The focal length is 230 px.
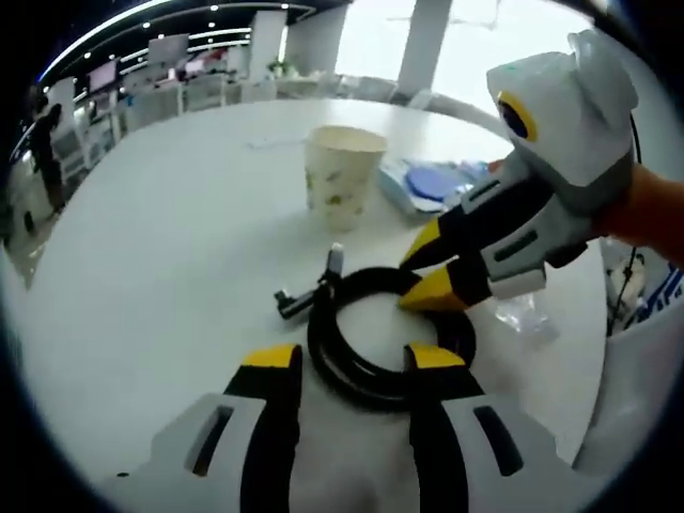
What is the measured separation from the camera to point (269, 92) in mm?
2224

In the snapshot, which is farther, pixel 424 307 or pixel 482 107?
pixel 482 107

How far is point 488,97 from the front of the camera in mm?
1678

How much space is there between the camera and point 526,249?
85mm

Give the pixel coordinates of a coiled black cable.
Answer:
(369,342)

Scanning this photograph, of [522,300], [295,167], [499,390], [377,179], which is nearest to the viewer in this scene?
[499,390]

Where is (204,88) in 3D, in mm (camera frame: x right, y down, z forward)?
(-1725, -1910, 1712)

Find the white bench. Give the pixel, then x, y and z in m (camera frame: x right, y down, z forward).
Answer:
(161, 236), at (-0.184, -0.014, 0.162)

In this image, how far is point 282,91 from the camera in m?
2.381

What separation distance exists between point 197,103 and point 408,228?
300.1 centimetres

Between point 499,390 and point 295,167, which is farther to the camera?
point 295,167

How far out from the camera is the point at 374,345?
13.2cm

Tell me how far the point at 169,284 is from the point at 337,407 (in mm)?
148

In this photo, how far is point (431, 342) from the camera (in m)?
0.137

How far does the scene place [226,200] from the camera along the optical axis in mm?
215

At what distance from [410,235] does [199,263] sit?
19.3cm

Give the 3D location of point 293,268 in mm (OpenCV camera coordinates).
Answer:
(-44, 13, 166)

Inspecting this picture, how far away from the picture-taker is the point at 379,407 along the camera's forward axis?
0.100 m

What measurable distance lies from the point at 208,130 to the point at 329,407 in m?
0.574
